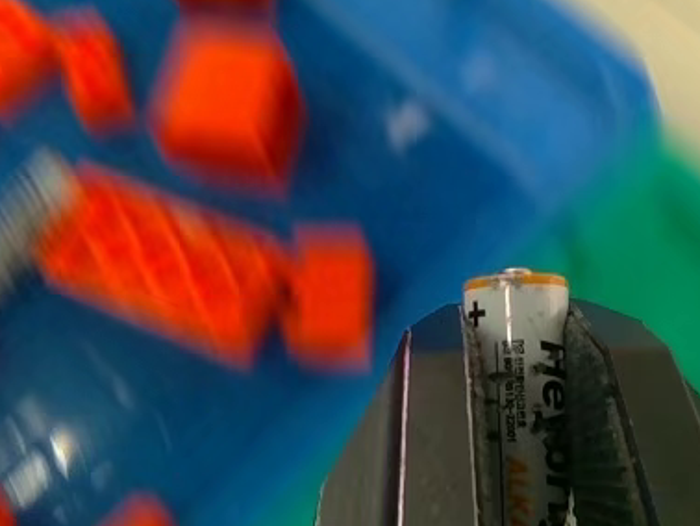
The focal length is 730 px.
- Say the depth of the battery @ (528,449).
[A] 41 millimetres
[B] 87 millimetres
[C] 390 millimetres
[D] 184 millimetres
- B
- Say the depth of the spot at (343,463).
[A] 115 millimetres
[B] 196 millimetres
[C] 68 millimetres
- C
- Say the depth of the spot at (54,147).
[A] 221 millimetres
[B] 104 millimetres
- A
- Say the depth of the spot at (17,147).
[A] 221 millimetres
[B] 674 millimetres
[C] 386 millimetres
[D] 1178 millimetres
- A
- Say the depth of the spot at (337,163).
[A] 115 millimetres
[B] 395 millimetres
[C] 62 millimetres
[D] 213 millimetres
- D
